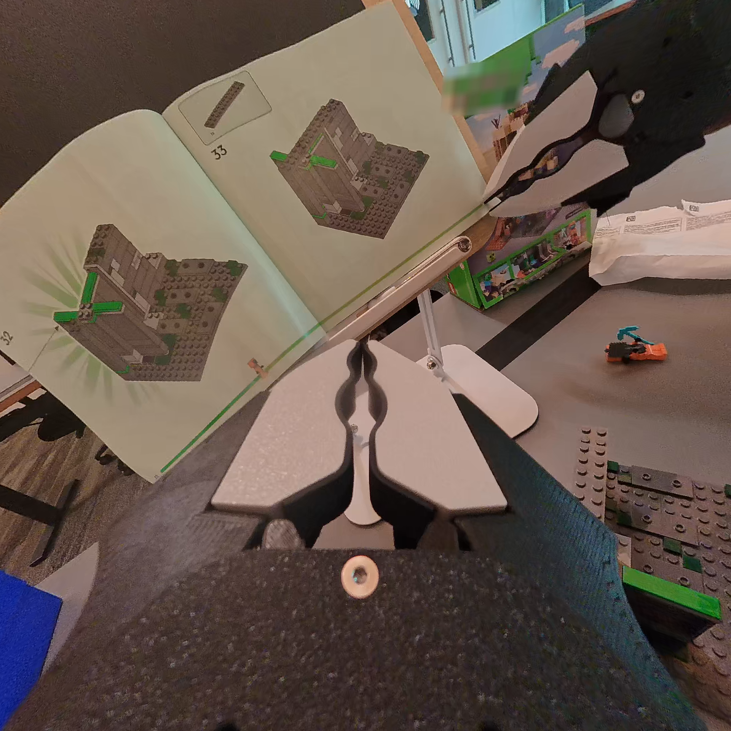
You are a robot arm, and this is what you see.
Question: I want to know how far the white stand @ 486,391 is from the camera. Report lengths in centimeters. Digits only.
Answer: 34.8

Question: Work out how far the green lego box @ 526,257 is from the camera's viewpoint. Report lengths in centimeters. Digits only.
Answer: 43.0

Question: Distance from the instruction booklet @ 245,222 to the green lego box @ 526,257? Report lengths in centimeters. Digits only.
Answer: 38.0

Question: Which one is more distant from the lens: the white paper bag @ 664,246 or the surface at 683,352?
Answer: white paper bag @ 664,246

Question: Need depth of the instruction booklet @ 245,222 from the camera. Report lengths in centimeters. Digits only.
Answer: 21.5

Question: Please tell me whether the grey table @ 573,379 or the surface at 233,225 is farther from the camera.
Answer: grey table @ 573,379

Question: Is the surface at 351,428 nearer than 14 centimetres to the camera or not?
Answer: nope

